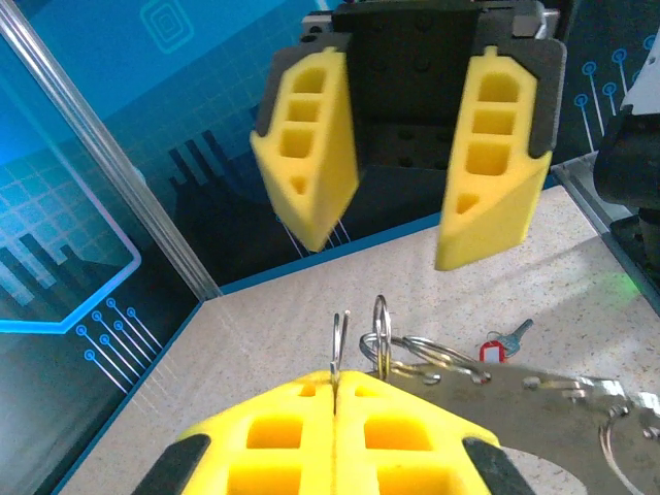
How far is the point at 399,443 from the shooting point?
2.84 inches

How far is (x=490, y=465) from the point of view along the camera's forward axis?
5.7cm

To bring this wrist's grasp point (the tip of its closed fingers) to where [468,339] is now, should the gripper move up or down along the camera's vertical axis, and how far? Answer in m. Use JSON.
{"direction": "down", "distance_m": 0.061}

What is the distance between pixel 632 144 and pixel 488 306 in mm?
205

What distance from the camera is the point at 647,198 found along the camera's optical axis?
0.992 feet

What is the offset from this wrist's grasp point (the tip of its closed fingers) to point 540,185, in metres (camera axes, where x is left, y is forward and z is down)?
(-0.056, 0.016, -0.051)

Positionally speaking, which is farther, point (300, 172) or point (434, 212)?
point (434, 212)

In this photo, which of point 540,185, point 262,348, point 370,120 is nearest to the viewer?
point 540,185

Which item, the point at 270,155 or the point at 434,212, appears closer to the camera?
the point at 270,155

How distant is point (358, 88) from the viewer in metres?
0.155

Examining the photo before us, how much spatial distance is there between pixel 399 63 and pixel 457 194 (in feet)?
0.229

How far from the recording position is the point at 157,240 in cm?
84.5

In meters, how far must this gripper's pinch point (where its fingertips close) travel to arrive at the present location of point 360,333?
0.420

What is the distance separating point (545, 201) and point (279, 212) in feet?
1.759

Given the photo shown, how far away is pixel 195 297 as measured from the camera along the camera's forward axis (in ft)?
2.948

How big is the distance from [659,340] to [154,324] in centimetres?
76.9

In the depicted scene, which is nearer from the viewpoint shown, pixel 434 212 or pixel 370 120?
pixel 370 120

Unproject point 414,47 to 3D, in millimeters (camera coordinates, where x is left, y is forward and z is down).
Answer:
(-30, 143, -72)

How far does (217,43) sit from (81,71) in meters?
0.278

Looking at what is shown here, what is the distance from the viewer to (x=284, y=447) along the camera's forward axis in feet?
0.238

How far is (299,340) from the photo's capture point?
55.8 cm

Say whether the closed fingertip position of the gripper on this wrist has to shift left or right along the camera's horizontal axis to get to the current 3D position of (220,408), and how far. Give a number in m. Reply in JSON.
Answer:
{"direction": "left", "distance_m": 0.142}

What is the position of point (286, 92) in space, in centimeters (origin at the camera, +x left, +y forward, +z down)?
(1.4, 13.1, -5.1)

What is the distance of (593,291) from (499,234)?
34.6cm

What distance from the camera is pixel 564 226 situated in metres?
0.492

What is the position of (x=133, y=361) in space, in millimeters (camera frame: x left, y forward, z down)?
(354, 719, 207)

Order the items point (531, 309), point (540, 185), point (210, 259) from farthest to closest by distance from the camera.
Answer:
point (210, 259)
point (531, 309)
point (540, 185)
